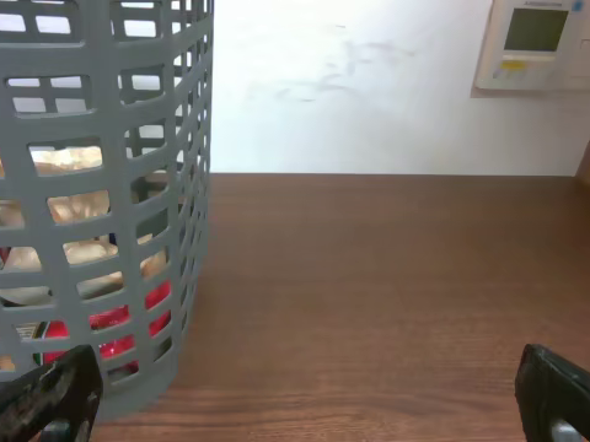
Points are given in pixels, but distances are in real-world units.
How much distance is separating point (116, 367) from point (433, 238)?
36.4cm

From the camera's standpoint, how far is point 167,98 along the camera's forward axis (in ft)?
0.562

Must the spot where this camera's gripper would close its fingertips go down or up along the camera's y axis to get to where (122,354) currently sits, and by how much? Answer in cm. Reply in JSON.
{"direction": "down", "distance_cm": 4.0}

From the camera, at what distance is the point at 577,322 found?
351 mm

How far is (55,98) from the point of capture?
0.372 metres

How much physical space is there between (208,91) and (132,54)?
0.542 feet

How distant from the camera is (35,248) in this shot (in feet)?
0.550

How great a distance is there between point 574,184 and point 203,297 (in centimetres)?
61.7

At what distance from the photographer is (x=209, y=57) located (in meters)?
0.291

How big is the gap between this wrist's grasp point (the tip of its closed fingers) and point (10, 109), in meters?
0.129

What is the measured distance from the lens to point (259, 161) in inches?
24.12

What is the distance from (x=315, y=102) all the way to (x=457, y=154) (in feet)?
0.800

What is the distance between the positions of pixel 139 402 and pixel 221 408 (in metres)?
0.053

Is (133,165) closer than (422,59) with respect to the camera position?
Yes

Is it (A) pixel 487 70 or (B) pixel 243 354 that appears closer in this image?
(B) pixel 243 354

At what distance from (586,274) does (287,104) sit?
1.393ft

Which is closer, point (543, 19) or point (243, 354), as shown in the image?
point (243, 354)

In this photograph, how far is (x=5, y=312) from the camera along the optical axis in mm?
187

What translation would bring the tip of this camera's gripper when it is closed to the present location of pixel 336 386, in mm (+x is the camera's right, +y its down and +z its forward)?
(26, 84, 191)

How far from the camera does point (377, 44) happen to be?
0.528 metres

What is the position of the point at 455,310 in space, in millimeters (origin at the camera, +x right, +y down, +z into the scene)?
(148, 82, 360)

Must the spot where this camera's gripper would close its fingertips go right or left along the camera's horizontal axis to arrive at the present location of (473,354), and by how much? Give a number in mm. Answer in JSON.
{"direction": "right", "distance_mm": 141}

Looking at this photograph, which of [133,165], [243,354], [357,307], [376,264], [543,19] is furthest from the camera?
[543,19]

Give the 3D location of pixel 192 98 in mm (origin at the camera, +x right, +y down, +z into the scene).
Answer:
(-58, -69, 228)

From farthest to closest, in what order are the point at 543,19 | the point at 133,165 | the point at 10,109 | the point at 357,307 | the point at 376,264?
the point at 543,19
the point at 376,264
the point at 357,307
the point at 133,165
the point at 10,109

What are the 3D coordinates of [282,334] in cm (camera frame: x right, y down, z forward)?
(-1.0, 9.3, 32.8)

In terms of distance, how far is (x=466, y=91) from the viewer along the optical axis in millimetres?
566
